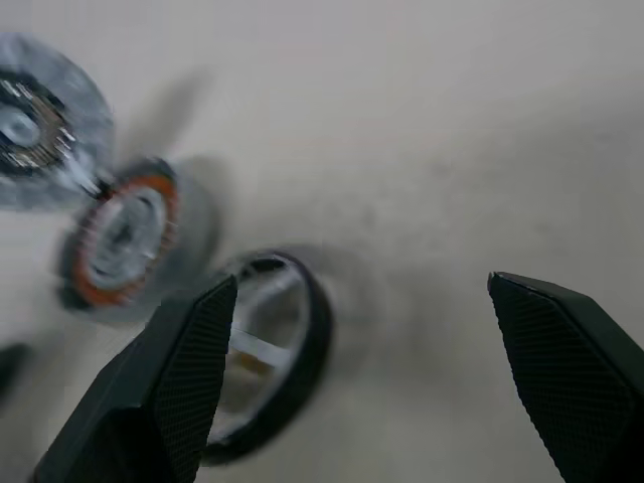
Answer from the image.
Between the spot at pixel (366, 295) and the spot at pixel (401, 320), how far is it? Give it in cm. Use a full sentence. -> The Euclidean distance from the spot at pixel (401, 320) to the spot at pixel (366, 295) measures 2 cm.
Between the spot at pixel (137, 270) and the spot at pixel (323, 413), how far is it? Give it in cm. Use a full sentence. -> The Euclidean distance from the spot at pixel (323, 413) to the spot at pixel (137, 270) measures 12 cm.
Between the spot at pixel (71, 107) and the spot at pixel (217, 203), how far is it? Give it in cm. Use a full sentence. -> The Euclidean distance from the spot at pixel (217, 203) to the spot at pixel (71, 107) measures 9 cm.
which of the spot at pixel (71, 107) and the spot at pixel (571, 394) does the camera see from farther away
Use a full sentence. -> Of the pair the spot at pixel (71, 107) and the spot at pixel (571, 394), the one farther out is the spot at pixel (71, 107).
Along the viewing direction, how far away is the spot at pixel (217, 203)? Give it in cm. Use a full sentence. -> In this image, the depth of the spot at pixel (217, 203) is roughly 22 cm.
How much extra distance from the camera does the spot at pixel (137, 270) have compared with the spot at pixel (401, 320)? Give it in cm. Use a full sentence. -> Relative to the camera, the spot at pixel (137, 270) is deeper than the spot at pixel (401, 320) by 5 cm.
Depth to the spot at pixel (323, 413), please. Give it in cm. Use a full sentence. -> The spot at pixel (323, 413) has a depth from the camera of 14 cm.
